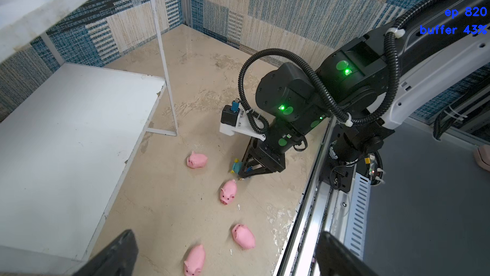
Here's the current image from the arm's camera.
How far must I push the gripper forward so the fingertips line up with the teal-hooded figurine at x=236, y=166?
28 cm
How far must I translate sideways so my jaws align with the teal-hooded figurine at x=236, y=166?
2 cm to the right
